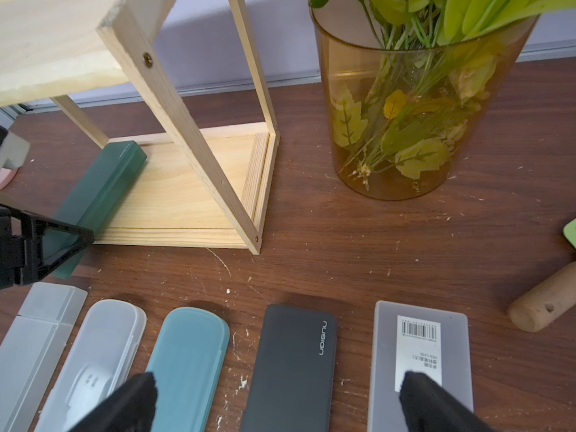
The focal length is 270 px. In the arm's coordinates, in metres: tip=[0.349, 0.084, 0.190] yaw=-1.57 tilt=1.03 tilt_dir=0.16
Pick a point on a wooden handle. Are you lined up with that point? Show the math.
Wooden handle: at (546, 301)
Going straight down, the gripper lands at: (313, 402)
Gap right in the picture ≈ 0.185 m
Gap up in the picture ≈ 0.064 m
Picture right, in the arm's axes = (cos(yaw), sin(yaw)) = (cos(-1.57), sin(-1.57)) = (0.001, -1.000)
Picture up, in the arm's axes = (-sin(yaw), cos(yaw)) = (1.000, 0.001)
Move = gap right · picture right + gap up · picture up = 0.185 · (0.001, -1.000) + 0.064 · (1.000, 0.001) = (0.064, -0.185) m
New position = tip + move = (0.349, 0.084) + (0.064, -0.185) = (0.413, -0.101) m
Length of the move = √(0.064² + (-0.185)²) = 0.196 m
Lined up (within 0.02 m)? 0.196 ≥ 0.02, so no
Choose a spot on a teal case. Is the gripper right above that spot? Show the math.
Teal case: at (185, 362)
Going straight down, the gripper lands at: (313, 402)
Gap right in the picture ≈ -0.127 m
Gap up in the picture ≈ 0.032 m
Picture right, in the arm's axes = (cos(yaw), sin(yaw)) = (cos(-1.57), sin(-1.57)) = (0.001, -1.000)
Picture up, in the arm's axes = (-sin(yaw), cos(yaw)) = (1.000, 0.001)
Move = gap right · picture right + gap up · picture up = -0.127 · (0.001, -1.000) + 0.032 · (1.000, 0.001) = (0.032, 0.127) m
New position = tip + move = (0.349, 0.084) + (0.032, 0.127) = (0.381, 0.211) m
Length of the move = √(0.032² + 0.127²) = 0.131 m
Lined up (within 0.02 m)? 0.131 ≥ 0.02, so no
